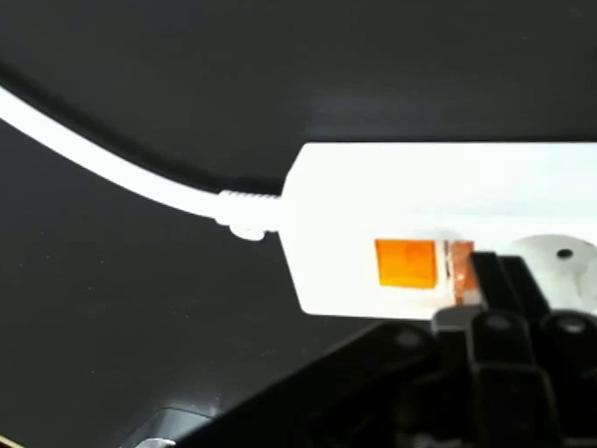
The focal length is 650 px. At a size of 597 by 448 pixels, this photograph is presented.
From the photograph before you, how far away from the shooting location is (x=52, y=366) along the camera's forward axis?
381mm

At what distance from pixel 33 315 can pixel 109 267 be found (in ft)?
0.225

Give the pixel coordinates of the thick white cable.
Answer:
(17, 102)

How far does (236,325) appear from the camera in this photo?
316 millimetres

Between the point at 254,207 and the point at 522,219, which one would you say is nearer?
the point at 522,219

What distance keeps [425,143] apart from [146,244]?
0.134 metres

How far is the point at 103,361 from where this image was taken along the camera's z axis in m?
0.366

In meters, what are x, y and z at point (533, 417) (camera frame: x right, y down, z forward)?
(0.033, 0.028, 0.089)

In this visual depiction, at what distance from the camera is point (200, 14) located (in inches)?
8.20

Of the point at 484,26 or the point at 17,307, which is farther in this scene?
the point at 17,307

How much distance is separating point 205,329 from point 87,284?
5.8 centimetres

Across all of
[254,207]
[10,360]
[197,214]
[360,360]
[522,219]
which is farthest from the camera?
[10,360]

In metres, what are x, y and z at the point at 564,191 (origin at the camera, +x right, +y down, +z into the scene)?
(0.081, -0.010, 0.188)

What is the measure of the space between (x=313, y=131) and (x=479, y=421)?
15.3 centimetres

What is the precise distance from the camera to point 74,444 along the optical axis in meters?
0.447

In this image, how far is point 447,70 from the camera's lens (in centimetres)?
19.9

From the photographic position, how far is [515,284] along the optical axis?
0.145m

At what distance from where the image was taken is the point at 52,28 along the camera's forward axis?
0.742 ft
